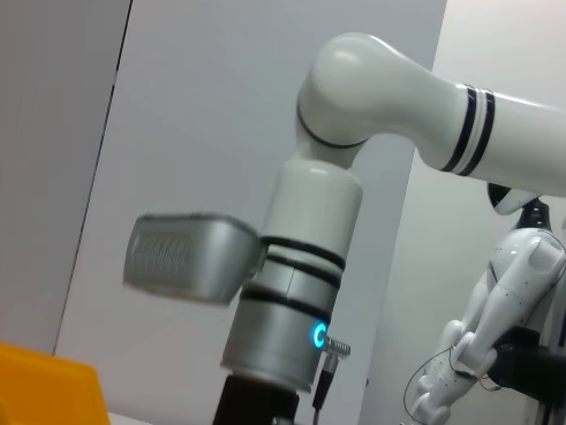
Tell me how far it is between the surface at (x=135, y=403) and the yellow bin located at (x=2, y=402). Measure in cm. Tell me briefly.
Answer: Best guess: 46.0 cm.
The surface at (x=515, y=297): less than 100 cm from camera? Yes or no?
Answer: No
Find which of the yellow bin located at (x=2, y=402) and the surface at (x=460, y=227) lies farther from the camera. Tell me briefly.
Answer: The surface at (x=460, y=227) lies farther out.
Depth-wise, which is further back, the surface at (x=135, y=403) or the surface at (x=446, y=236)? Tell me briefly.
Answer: Looks like the surface at (x=446, y=236).
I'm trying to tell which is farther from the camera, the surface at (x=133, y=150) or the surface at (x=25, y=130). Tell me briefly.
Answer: The more distant is the surface at (x=133, y=150).
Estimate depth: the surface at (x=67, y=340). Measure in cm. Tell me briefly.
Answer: Roughly 90.4 cm from the viewpoint.
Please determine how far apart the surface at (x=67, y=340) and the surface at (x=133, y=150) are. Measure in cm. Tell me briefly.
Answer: That's roughly 26.1 cm.
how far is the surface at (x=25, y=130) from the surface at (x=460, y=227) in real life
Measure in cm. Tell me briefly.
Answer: The distance is about 196.7 cm.
